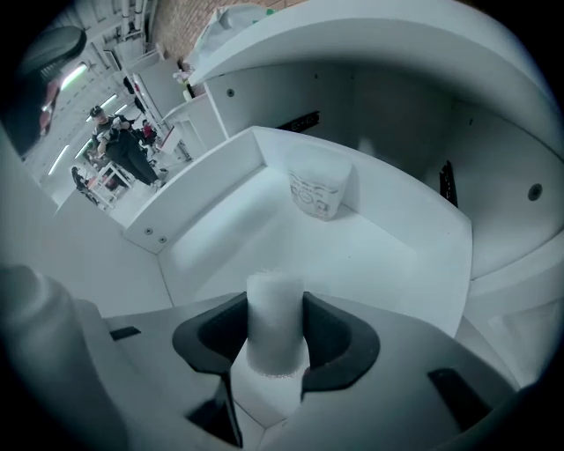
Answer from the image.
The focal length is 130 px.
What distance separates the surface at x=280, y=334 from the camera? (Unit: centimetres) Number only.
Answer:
8.4
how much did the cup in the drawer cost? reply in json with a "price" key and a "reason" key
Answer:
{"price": null, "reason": "can't tell, a photo of the cup doesn't show what it cost"}
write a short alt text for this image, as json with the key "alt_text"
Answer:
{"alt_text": "fisheye view of a gripper holding a white cylinder above an open white drawer with a cup inside"}
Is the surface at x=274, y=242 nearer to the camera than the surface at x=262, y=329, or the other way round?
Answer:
surface at x=262, y=329
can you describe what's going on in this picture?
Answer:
a gripper with dark fingertips is holding a white cylinder over an open white drawer, which has a pale cup with printed markings inside. in the background on the left, a person in dark clothes is standing in a bright room with strip lights, and there's a bit of brick wall at the top.
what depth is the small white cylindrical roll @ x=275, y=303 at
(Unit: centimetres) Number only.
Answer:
8.8
